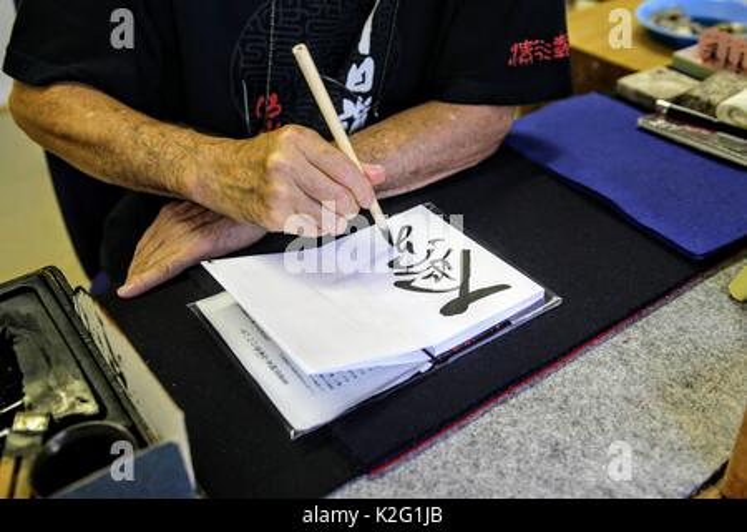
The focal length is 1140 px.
In camera coordinates, pixel (593, 389) has a depth of 70 centimetres.
The z-distance from the camera to the calligraphy brush is 76 centimetres.
In the real scene, pixel (659, 210) and the calligraphy brush near (336, 125) are separated by 26 centimetres, point to point.
Of the two, the open booklet and pixel (659, 210), the farther is pixel (659, 210).
Relative to the camera, pixel (480, 351) sits at a depth of 72 centimetres.
Looking through the camera, pixel (515, 334) is about 74 centimetres away.
